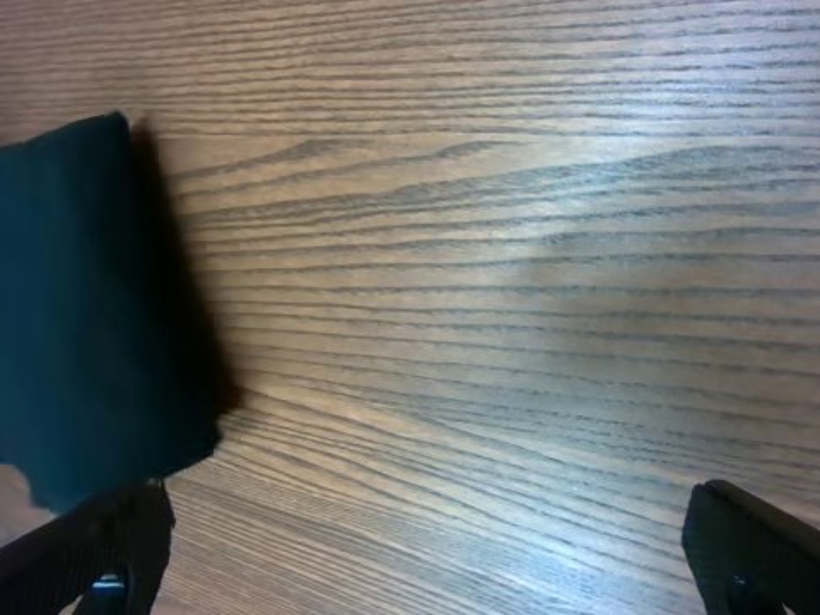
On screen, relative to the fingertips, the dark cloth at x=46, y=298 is higher.
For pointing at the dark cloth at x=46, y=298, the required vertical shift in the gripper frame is down.
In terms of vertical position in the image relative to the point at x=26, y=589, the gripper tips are further up.
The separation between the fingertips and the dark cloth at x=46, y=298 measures 24 centimetres.
